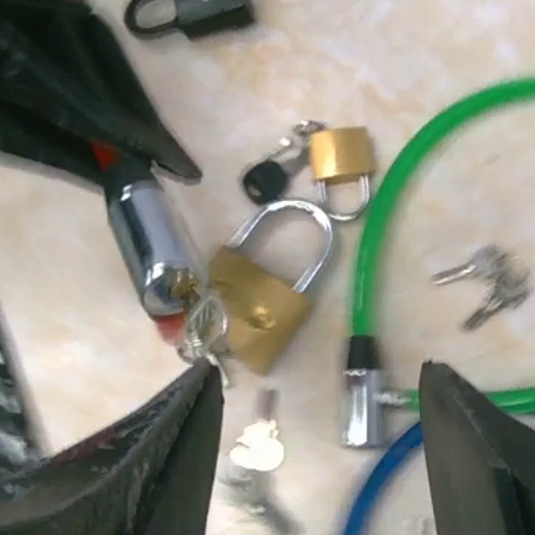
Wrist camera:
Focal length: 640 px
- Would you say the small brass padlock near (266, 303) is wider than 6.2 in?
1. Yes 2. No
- 2. No
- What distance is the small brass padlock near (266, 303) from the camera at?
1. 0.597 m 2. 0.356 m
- 2. 0.356 m
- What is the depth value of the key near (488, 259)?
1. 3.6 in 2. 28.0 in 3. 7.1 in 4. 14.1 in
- 4. 14.1 in
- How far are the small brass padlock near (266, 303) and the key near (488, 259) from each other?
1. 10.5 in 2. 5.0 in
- 2. 5.0 in
